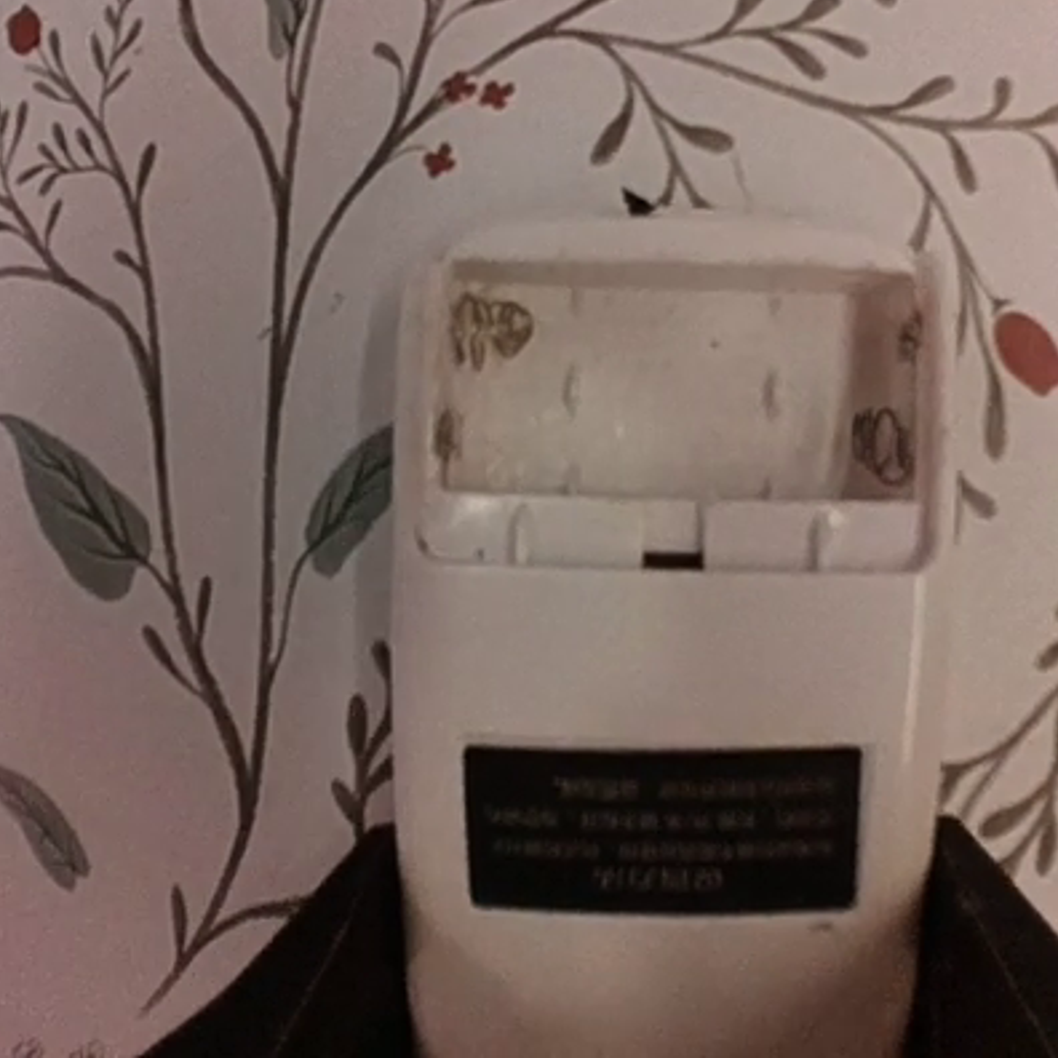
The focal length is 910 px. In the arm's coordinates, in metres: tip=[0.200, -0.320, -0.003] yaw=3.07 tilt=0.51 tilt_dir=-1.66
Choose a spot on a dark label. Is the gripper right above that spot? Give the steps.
Dark label: pixel (623, 832)
Spot straight below the gripper: (658, 866)
Gap right in the image ≈ -0.003 m
Gap up in the image ≈ 0.012 m
Image right, in the arm's axes = (cos(yaw), sin(yaw)) = (cos(3.07), sin(3.07)) = (-0.997, 0.072)
Image up, in the arm's axes = (-sin(yaw), cos(yaw)) = (-0.072, -0.997)
Move = gap right × image right + gap up × image up = -0.003 × (-0.997, 0.072) + 0.012 × (-0.072, -0.997) = (0.002, -0.012) m
New position = tip + move = (0.200, -0.320) + (0.002, -0.012) = (0.202, -0.332) m
Length of the move = √(0.002² + (-0.012)²) = 0.012 m
Lined up (within 0.02 m)? 0.012 < 0.02, so yes
